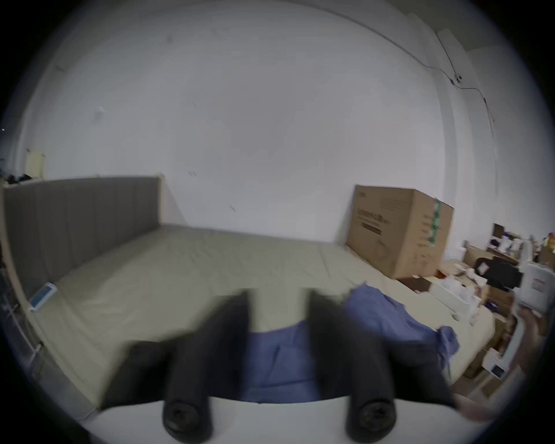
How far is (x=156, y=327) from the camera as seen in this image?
0.970 ft

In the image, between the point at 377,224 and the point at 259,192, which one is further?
the point at 259,192

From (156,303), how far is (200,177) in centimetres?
94.0

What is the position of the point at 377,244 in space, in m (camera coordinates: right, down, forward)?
(0.625, 0.140, 0.907)

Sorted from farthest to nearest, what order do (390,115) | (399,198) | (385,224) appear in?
(390,115) → (385,224) → (399,198)

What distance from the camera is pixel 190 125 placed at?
1002 millimetres

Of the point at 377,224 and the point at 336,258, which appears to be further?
the point at 336,258

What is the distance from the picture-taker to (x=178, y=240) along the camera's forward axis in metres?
0.93

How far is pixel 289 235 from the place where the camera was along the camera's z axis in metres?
1.25

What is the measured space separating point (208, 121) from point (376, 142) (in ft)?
4.57

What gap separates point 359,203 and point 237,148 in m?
1.00

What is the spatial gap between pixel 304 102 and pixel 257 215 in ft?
3.21

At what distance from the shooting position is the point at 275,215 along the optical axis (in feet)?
3.97

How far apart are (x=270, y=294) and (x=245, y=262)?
28.4 centimetres

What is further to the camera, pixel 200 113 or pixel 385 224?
pixel 200 113

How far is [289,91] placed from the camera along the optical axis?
1.03m

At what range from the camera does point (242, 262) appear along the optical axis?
2.653 feet

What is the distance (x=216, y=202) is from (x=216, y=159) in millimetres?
316

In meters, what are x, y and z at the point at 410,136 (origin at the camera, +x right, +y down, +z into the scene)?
(1.361, -0.891, 1.174)

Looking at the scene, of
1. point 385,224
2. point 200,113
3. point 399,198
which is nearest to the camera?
point 399,198

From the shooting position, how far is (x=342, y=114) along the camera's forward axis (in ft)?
3.62

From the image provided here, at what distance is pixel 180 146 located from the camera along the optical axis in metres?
1.03

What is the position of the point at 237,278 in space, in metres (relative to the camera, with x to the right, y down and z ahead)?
(-0.167, 0.232, 0.646)
